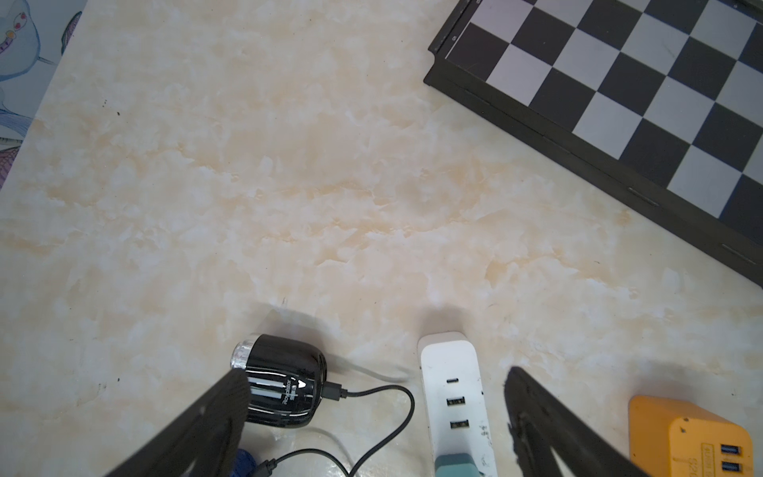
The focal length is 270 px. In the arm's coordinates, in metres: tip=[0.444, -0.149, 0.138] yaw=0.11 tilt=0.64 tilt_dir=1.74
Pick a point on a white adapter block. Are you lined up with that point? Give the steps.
White adapter block: at (457, 411)
Where the gripper would land if lowered straight down: (385, 325)
Gap right in the picture ≈ 0.049 m
Gap up in the picture ≈ -0.050 m
Picture right, in the arm's axes = (cos(yaw), sin(yaw)) = (cos(0.11), sin(0.11)) = (0.994, 0.110)
Picture up, in the arm's axes = (-sin(yaw), cos(yaw)) = (-0.110, 0.994)
Move = gap right * picture right + gap up * picture up = 0.049 * (0.994, 0.110) + (-0.050) * (-0.110, 0.994) = (0.054, -0.044) m
Target = tip + move = (0.444, -0.149) + (0.054, -0.044) = (0.498, -0.193) m
Distance to move = sqrt(0.054^2 + (-0.044)^2) = 0.070 m
Lined up (within 0.02 m)? 0.070 >= 0.02, so no
